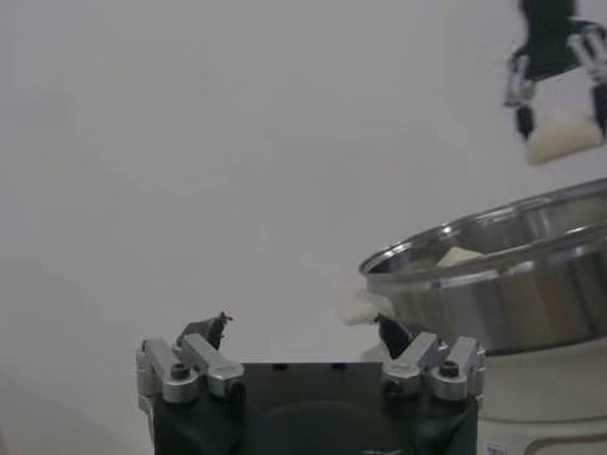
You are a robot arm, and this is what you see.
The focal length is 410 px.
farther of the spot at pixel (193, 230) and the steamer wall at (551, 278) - The spot at pixel (193, 230)
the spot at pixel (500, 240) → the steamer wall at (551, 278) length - 24.7 cm
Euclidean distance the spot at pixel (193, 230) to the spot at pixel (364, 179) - 30.2 cm
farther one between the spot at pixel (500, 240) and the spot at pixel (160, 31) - The spot at pixel (160, 31)
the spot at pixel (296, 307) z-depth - 69.2 cm
